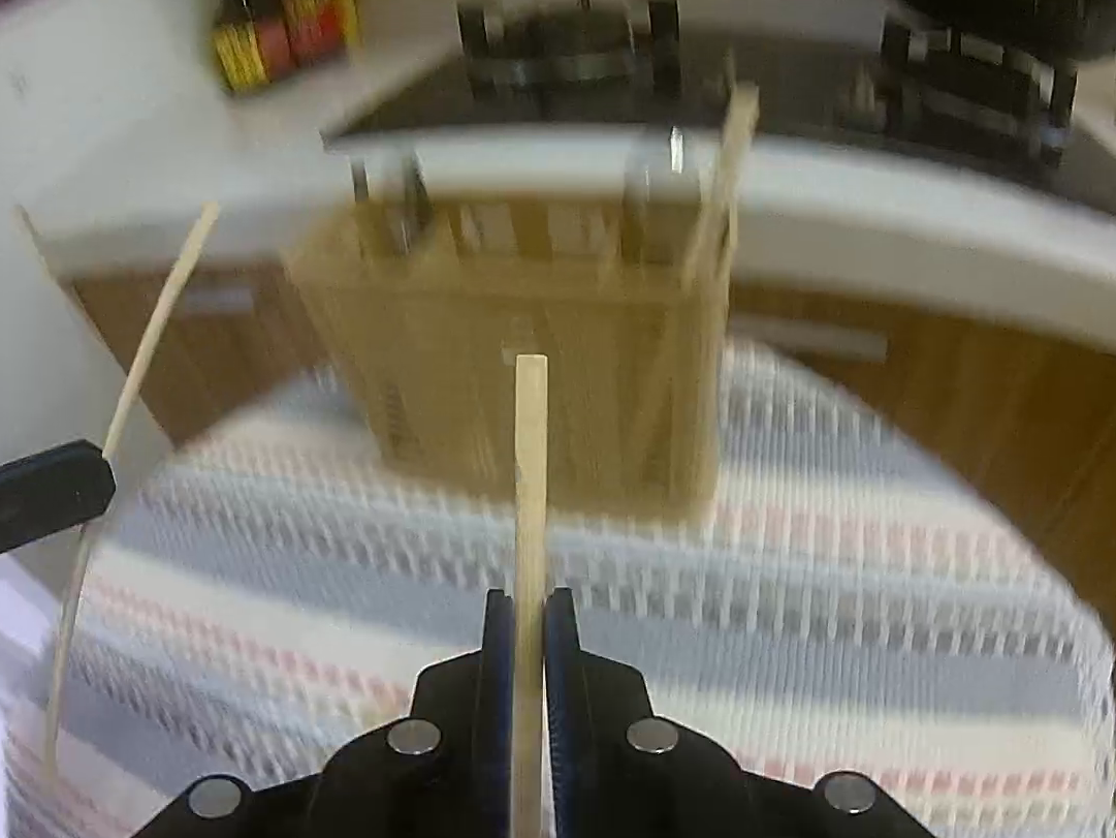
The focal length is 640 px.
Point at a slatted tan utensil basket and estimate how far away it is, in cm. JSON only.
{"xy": [425, 331], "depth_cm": 25.3}
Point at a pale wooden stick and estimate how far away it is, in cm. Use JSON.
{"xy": [529, 368], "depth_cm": 14.2}
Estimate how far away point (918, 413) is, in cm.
39.2
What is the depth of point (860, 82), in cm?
34.6
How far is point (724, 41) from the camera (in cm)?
55.0
